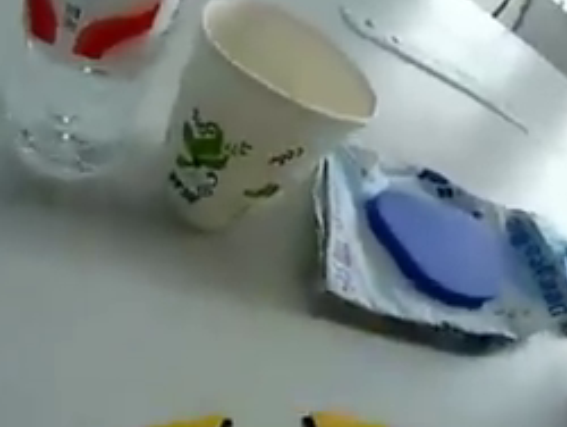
In camera coordinates, the paper cup has a depth of 14.9 centimetres.
At full length, the paper cup measures close to 8.7 centimetres.
